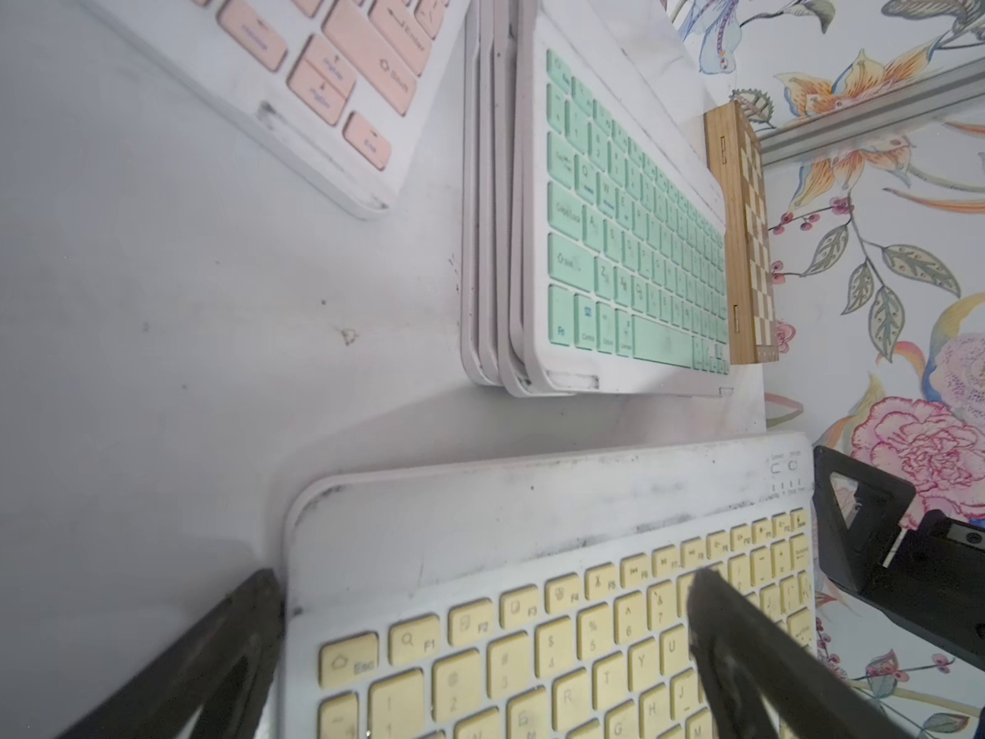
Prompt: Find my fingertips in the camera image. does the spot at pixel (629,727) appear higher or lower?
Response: The spot at pixel (629,727) is lower in the camera image.

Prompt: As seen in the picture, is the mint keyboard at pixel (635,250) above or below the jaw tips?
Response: The mint keyboard at pixel (635,250) appears above the jaw tips in the picture.

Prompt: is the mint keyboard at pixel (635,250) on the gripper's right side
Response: yes

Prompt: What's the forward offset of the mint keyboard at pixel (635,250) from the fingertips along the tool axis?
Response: The gripper's remaining advance to be level with the mint keyboard at pixel (635,250) is 12.8cm.

